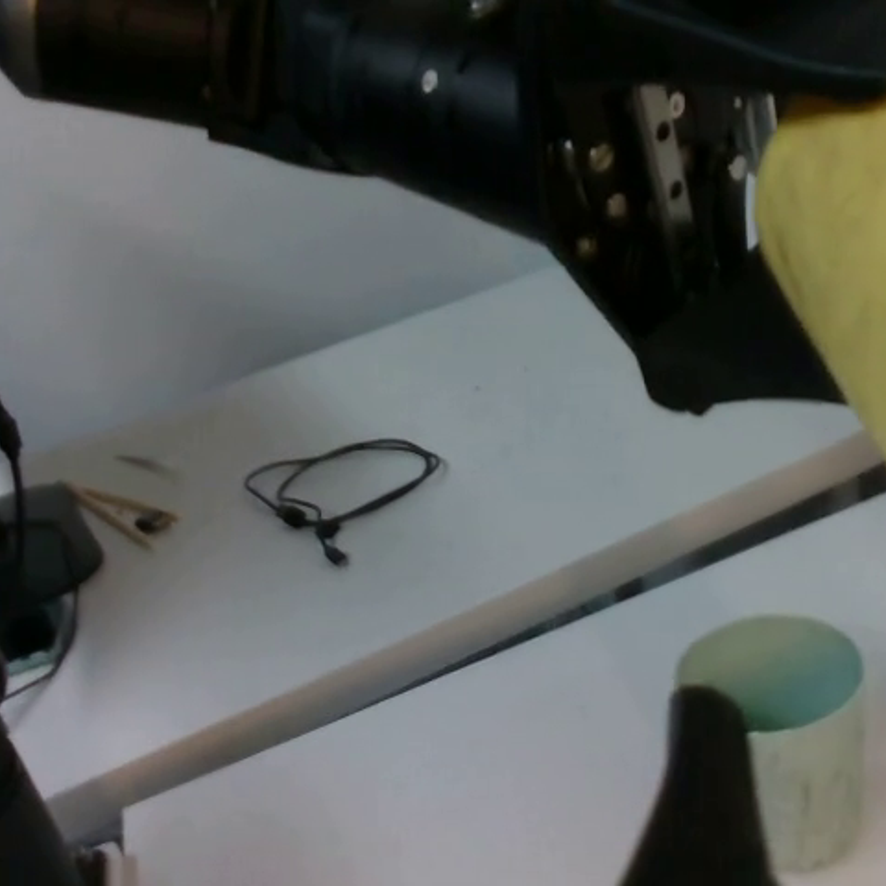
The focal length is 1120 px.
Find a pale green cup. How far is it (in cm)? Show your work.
Pixel: (790, 672)
Endpoints: (744, 621), (857, 835)
Span in the image = sqrt((857 - 744)^2 + (835 - 621)^2) = 242 px
True span: about 10.1 cm
Depth = focal length * true span / span in the image = 1120 * 10.1 / 242 = 46.7 cm
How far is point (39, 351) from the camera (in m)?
1.190
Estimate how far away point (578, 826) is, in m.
0.536
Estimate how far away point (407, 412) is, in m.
1.052
